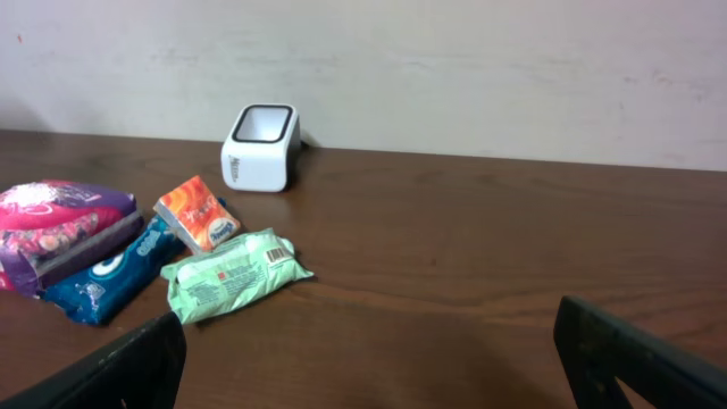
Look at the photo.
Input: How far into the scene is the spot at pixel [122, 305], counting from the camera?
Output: 0.320 m.
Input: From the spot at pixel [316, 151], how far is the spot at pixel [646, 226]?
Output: 0.461 m.
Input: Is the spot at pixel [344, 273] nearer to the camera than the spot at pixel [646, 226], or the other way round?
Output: The spot at pixel [344, 273].
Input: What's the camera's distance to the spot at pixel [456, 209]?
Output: 0.458 m.
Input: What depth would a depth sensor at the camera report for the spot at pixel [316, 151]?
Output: 0.612 m.
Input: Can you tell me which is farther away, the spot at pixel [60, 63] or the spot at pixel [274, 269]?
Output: The spot at pixel [60, 63].
